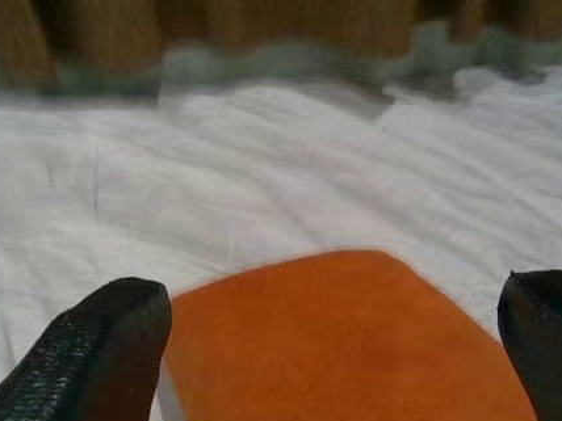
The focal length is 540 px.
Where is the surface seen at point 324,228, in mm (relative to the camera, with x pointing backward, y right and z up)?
(-577, 48, -21)

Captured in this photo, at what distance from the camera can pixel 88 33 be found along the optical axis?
28.65 inches

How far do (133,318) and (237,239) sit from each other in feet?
1.59

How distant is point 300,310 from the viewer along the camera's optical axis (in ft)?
1.17

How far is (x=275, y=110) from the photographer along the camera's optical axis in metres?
0.79

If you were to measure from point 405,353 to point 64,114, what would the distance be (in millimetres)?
649

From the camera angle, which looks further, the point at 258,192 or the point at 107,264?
the point at 258,192

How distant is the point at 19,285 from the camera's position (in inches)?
20.01

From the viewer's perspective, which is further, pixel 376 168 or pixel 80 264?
pixel 376 168

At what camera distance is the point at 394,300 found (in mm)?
355

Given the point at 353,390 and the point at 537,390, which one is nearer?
the point at 537,390

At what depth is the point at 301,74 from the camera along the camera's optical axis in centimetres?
85.2

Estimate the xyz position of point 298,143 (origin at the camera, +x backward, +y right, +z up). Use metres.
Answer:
(-0.725, 0.024, 0.089)

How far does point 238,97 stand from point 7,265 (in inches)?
16.74

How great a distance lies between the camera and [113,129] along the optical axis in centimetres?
75.2

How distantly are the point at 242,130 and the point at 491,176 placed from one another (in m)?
0.34

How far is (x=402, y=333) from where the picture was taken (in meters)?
0.32

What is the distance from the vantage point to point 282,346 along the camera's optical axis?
1.072 ft

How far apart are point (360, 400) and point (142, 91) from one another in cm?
68.0

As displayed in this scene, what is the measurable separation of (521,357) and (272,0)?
2.471 ft

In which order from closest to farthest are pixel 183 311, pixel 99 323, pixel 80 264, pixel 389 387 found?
pixel 99 323 < pixel 389 387 < pixel 183 311 < pixel 80 264

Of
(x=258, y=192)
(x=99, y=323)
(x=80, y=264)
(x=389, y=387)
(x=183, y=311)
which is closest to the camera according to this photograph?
(x=99, y=323)

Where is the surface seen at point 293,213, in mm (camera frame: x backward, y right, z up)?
(-603, 14, -4)
